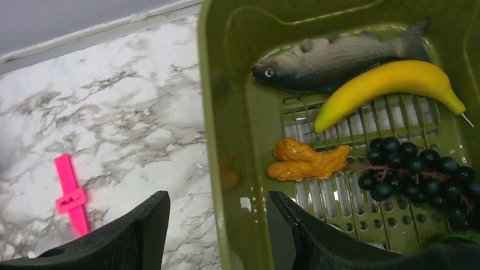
Query: To grab the grey fish @ [341, 60], do I steer left or right?
Result: right
Query: How far ahead of the fingertips is the grey fish @ [341, 60], measured along the gripper's pointing direction? Measure in inches.
Result: 9.0 inches
Query: How far sideways must you move the gripper to be aligned with the olive-green bin @ [214, 100]? Measure in inches.
Result: left: 0.3 inches
